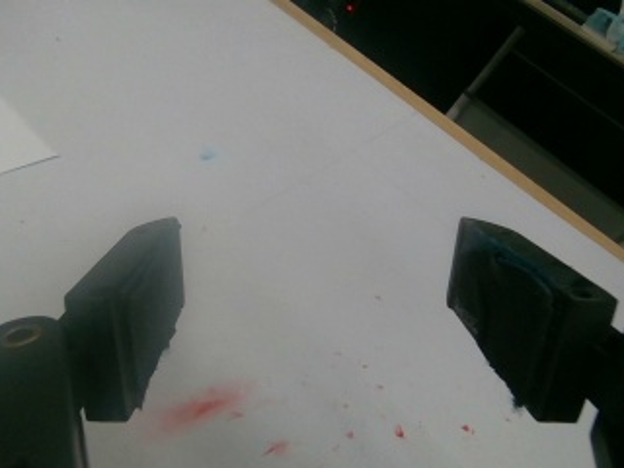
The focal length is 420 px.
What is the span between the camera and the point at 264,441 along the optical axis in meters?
0.16

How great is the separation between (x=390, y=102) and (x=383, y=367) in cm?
29.9

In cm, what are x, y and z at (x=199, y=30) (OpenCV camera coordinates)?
(-9.6, -17.4, 35.5)

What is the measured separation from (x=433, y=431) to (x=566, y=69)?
1.50 m

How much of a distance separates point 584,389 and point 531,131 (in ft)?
5.32

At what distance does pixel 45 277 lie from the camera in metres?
0.16

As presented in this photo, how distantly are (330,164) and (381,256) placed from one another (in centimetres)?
8.1

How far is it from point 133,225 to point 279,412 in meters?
0.11

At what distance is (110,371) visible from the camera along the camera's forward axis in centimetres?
7.0

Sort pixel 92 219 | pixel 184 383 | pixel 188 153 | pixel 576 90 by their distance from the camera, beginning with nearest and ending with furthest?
pixel 184 383
pixel 92 219
pixel 188 153
pixel 576 90

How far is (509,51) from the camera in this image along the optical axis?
1.43 m

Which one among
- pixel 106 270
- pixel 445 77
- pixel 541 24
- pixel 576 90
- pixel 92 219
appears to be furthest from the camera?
pixel 445 77

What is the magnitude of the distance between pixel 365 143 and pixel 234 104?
0.362 feet

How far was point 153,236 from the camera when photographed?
8.7cm

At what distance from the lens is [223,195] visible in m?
0.23

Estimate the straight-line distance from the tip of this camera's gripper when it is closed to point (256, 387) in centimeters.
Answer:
8.2

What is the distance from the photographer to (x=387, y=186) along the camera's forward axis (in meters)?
0.32

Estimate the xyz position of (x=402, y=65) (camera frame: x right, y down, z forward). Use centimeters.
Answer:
(36.8, -68.9, 175.4)

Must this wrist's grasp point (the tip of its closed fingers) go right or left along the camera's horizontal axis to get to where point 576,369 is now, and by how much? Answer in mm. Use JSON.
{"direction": "right", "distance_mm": 42}

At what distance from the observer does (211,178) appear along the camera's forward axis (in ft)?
0.79

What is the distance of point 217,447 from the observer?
0.15 m

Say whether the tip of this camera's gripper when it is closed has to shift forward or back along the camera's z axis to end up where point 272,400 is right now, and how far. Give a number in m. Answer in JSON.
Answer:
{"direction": "forward", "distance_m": 0.057}

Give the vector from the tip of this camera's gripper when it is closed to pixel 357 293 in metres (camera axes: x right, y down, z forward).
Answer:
(0.023, 0.024, 0.119)

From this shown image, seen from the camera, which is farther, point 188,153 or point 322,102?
point 322,102

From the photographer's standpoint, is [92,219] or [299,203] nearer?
[92,219]

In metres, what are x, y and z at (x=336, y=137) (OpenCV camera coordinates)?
(0.019, -0.075, 0.333)

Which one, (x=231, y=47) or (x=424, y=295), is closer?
(x=424, y=295)
